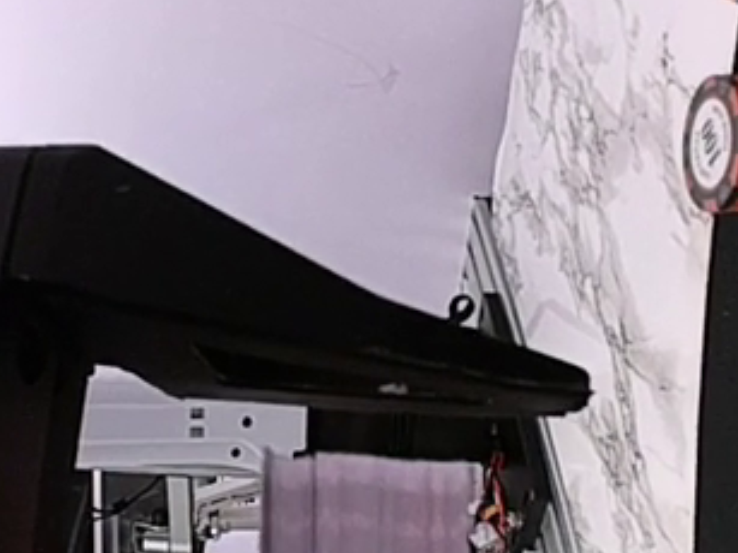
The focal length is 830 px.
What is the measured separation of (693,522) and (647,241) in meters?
0.116

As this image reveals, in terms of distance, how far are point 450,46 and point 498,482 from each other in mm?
327

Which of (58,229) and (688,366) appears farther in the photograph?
(688,366)

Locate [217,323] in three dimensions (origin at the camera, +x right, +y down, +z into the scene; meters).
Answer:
(-0.017, 0.005, 0.095)

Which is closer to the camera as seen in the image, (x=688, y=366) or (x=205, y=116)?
(x=688, y=366)

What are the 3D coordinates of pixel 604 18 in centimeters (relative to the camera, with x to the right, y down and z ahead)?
(11.2, -12.4, 37.3)

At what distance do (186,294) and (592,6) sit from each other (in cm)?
35.5

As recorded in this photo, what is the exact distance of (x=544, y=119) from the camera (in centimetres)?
47.9

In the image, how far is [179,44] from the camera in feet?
2.036

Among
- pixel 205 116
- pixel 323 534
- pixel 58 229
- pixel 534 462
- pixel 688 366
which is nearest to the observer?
pixel 323 534

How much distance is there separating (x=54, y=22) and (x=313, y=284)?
0.597 meters

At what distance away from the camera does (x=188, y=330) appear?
0.095m

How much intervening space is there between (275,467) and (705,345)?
219mm

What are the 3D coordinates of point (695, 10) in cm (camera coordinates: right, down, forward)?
(11.7, -9.6, 27.2)

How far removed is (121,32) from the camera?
613 mm

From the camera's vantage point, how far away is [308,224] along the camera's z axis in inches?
28.42

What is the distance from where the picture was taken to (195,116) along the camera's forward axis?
25.93 inches

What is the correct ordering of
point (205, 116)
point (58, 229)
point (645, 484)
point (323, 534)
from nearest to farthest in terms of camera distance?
point (323, 534) → point (58, 229) → point (645, 484) → point (205, 116)

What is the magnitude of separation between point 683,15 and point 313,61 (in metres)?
0.386

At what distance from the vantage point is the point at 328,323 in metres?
0.099

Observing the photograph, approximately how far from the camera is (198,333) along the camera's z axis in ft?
0.312

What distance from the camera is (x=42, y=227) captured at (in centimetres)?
8.8

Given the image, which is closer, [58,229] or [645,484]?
[58,229]
